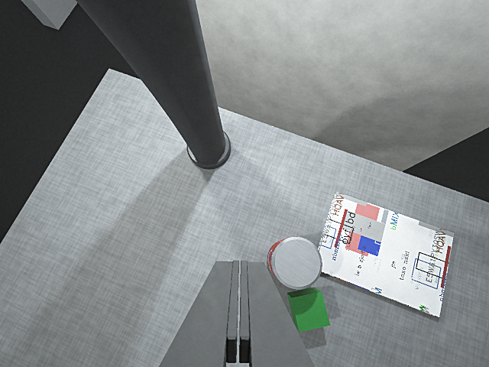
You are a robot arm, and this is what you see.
Vertical direction from the gripper's centerline to the block in wrist view	down
the can distance along gripper axis (metres)	0.254
gripper advance to level with the block (metres)	0.280
fingertip approach offset of point (233,213) (metres)	0.391
side shift to align with the block (metres)	0.107 right
gripper-frame vertical shift to point (261,164) (metres)	0.015 up
